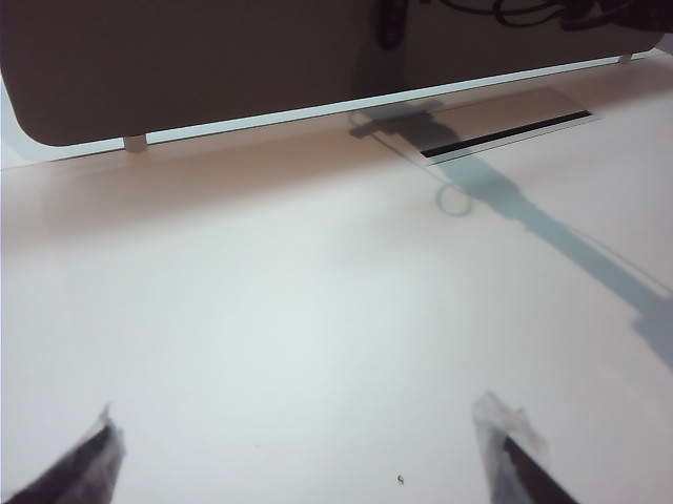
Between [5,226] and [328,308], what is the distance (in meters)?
0.29

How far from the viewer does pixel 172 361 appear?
0.35 m

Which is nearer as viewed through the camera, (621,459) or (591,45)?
(621,459)

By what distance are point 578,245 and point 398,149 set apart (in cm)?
24.5

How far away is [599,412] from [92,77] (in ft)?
1.74

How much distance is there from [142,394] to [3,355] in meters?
0.10

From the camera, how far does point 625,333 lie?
442 millimetres

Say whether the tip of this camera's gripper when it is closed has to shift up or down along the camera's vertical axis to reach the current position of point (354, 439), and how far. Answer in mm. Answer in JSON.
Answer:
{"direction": "down", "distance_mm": 91}

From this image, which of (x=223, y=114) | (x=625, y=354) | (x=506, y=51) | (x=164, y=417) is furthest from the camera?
(x=506, y=51)

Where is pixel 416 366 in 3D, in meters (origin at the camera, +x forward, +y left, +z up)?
(0.381, -0.057, -0.091)

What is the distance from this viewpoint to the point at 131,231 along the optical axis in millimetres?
443

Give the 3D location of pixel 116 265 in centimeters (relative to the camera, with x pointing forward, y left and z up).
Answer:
(41.2, 19.7, -1.0)

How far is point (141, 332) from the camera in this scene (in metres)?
0.37

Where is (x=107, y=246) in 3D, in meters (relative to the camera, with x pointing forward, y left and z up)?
(0.425, 0.211, 0.006)

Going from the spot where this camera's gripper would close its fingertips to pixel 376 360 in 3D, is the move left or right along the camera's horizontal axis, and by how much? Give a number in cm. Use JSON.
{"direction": "right", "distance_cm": 3.4}

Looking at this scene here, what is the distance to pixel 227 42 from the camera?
1.650 feet

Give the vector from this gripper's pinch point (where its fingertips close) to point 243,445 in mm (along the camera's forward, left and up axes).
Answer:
(221, 58, -89)

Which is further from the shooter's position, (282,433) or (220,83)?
(220,83)

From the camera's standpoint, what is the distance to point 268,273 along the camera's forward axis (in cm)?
43.0

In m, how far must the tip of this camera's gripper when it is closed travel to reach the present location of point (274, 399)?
0.26

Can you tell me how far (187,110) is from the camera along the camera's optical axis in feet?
1.74

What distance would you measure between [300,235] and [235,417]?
0.646 ft

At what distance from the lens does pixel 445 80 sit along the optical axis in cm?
73.5

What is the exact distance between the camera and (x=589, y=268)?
1.646 feet

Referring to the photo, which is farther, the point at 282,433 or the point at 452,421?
the point at 452,421

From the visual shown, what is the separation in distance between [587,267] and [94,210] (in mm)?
497

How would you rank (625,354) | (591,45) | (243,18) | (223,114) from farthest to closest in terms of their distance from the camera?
(591,45)
(223,114)
(243,18)
(625,354)
